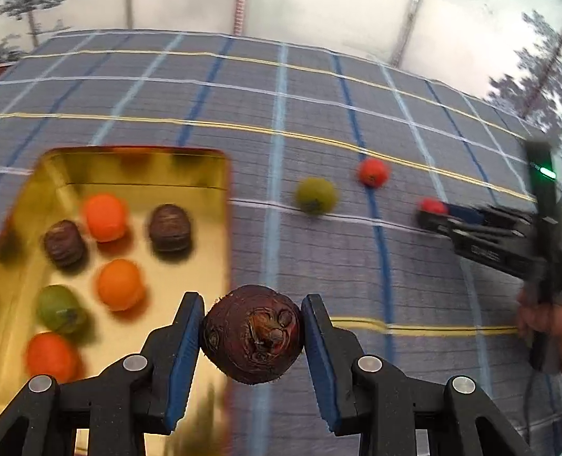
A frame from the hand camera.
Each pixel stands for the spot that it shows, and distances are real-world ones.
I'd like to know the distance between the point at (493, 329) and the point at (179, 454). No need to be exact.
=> ~29 cm
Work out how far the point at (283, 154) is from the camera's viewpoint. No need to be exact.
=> ~35 cm
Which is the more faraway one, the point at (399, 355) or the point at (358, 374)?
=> The point at (399, 355)
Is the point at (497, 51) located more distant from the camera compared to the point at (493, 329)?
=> Yes
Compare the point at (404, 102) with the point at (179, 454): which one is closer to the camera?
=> The point at (179, 454)
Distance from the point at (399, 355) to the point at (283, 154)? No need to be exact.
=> ~24 cm
